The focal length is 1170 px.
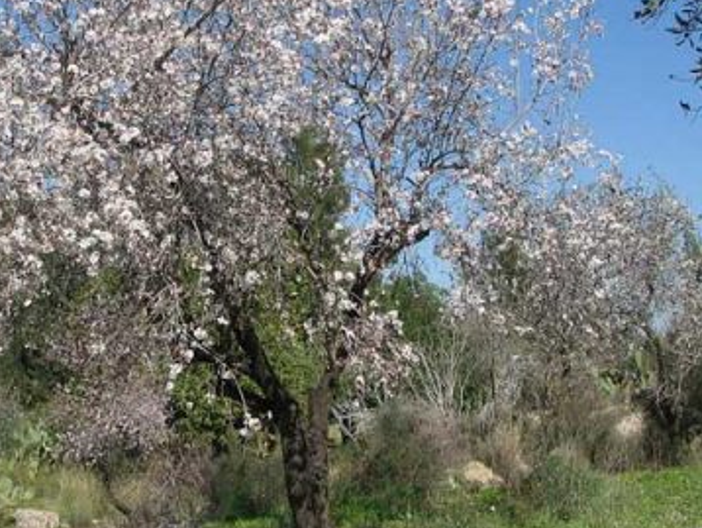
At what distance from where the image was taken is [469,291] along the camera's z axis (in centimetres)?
1266

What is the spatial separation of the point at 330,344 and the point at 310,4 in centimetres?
341

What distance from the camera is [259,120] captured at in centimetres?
1023

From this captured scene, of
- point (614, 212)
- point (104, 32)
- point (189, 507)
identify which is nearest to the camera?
point (104, 32)

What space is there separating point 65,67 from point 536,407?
43.6ft

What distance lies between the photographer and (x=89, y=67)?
29.3ft

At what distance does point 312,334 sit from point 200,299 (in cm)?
173

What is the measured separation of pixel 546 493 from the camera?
14.0 meters

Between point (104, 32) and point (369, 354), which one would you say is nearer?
point (104, 32)

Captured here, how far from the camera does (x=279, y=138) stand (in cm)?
1062

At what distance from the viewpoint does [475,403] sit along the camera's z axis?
2359 cm

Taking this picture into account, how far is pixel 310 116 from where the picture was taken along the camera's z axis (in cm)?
1104

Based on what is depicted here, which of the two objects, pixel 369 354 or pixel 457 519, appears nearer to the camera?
pixel 369 354

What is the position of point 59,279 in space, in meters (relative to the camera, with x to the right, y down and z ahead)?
(-2.36, 0.13, 9.37)

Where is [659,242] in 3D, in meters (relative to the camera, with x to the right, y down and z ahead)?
(6.26, -0.46, 24.34)

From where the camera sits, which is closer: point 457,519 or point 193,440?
point 457,519

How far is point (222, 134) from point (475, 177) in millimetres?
2776

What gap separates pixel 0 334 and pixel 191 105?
240 cm

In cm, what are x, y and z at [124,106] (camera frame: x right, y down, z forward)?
(-178, -123, 905)

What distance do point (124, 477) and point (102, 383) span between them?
878cm

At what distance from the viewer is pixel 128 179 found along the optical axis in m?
8.90

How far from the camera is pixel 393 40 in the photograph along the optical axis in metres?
11.6

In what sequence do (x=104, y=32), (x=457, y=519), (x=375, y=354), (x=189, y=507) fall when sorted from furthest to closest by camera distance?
(x=189, y=507) → (x=457, y=519) → (x=375, y=354) → (x=104, y=32)
